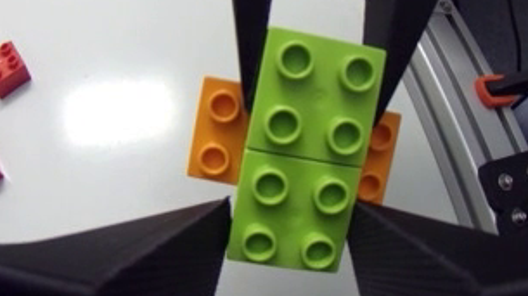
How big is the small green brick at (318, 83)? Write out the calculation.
Physical size ≈ 3.0 cm
Opposite edges: (304, 157), (327, 38)
Size in the image = √((327 - 304)² + (157 - 38)²) = 121 px
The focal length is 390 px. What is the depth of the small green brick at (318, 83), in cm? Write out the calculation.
Depth = focal length × physical size / size in the image = 390 × 3.0 / 121 = 9.7 cm
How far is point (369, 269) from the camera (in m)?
0.08
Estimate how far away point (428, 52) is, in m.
0.32
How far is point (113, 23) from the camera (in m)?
0.30
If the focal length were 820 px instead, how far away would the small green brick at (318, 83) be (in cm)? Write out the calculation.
Depth = focal length × physical size / size in the image = 820 × 3.0 / 121 = 20.3 cm
